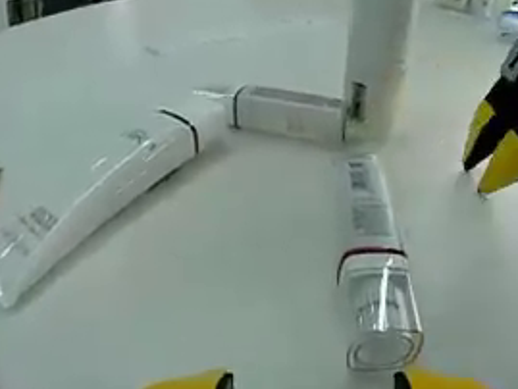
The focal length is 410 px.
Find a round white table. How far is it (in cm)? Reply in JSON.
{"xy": [155, 316], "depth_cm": 15.8}
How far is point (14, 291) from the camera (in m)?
0.152
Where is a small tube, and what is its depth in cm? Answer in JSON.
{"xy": [289, 110], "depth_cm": 28.7}
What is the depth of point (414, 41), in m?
0.577
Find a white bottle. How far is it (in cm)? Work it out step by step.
Position in the image: (380, 37)
Endpoints: (351, 24), (411, 32)
Size in pixels = sqrt((411 - 351)**2 + (32 - 24)**2) = 61 px
Physical size ~ 4.1 cm
Depth = focal length * physical size / size in pixels = 410 * 4.1 / 61 = 27.6 cm
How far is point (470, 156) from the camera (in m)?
0.270
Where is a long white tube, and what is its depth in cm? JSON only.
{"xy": [87, 197], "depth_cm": 19.6}
